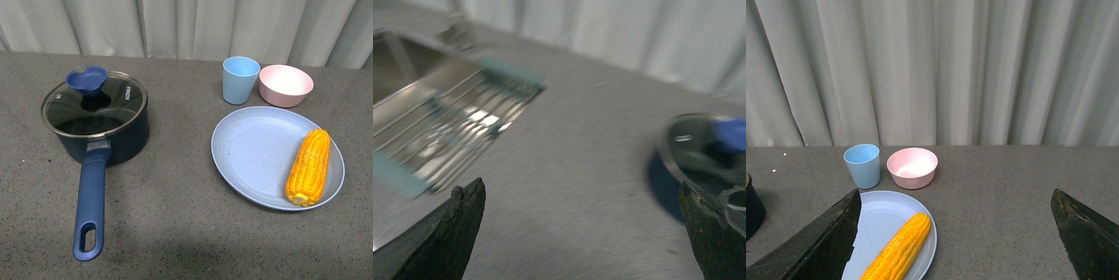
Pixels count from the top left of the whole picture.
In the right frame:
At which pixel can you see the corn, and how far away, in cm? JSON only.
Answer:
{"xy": [899, 247], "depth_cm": 34.8}

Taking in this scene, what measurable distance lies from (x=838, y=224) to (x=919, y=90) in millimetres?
568

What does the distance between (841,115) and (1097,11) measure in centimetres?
68.2

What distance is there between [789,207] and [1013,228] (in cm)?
46.4

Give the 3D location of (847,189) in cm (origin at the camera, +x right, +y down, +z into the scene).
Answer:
(-19.8, 10.9, 53.9)

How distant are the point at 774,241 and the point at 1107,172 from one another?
75.6cm

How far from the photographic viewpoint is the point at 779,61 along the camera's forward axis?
0.551 metres

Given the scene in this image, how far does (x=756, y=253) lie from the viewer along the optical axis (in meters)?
0.400

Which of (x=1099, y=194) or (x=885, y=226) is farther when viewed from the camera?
(x=1099, y=194)

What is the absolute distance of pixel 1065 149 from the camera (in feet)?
2.231

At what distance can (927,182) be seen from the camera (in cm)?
53.8

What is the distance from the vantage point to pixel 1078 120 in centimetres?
65.3

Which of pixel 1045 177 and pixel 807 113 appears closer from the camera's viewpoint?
pixel 1045 177

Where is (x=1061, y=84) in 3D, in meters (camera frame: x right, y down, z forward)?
(0.362, -0.162, 0.644)

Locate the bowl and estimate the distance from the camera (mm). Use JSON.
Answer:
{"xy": [912, 167], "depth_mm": 607}

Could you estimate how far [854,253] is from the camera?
1.275 feet

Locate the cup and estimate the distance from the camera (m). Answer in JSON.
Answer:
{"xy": [861, 166], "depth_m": 0.500}

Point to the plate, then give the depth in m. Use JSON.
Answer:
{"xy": [877, 216], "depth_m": 0.459}

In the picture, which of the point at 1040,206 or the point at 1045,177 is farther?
the point at 1045,177

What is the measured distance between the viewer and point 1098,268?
0.075m

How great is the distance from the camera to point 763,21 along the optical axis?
50.6cm
